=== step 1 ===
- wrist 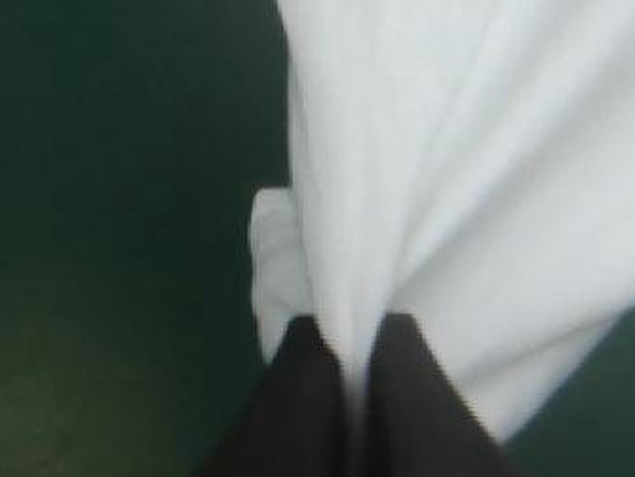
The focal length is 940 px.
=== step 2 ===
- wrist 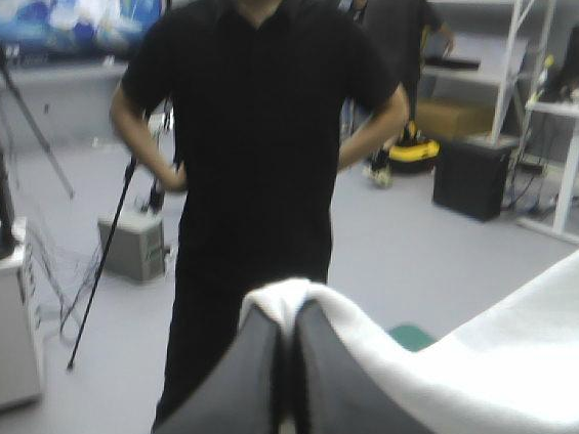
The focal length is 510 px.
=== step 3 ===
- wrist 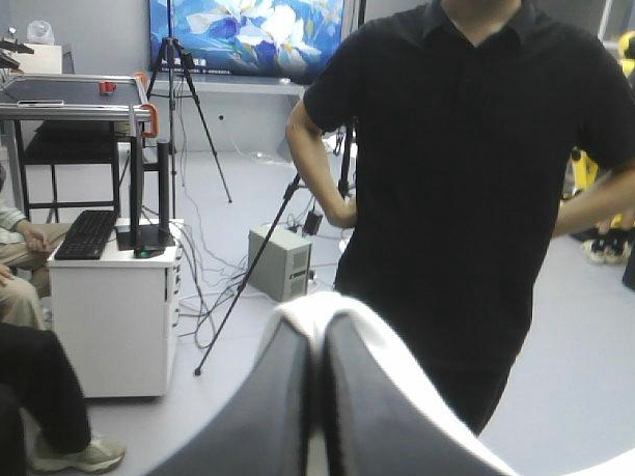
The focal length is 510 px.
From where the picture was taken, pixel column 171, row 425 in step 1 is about 28.1 cm away.
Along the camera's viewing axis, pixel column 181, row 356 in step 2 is 143.3 cm out.
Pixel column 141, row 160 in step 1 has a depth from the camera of 27.0 cm.
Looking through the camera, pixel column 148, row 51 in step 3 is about 445.0 cm away.
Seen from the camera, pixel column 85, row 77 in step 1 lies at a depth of 26.7 cm.
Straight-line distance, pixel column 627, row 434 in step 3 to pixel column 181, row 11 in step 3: 424.9 cm.
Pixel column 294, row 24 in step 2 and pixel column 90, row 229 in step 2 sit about 272.1 cm from each other.
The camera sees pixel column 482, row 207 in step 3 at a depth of 93.7 cm.
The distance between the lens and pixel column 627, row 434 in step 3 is 205.7 cm.
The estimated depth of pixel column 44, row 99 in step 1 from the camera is 26.8 cm.
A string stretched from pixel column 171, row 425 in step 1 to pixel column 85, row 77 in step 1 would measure 10.3 cm.
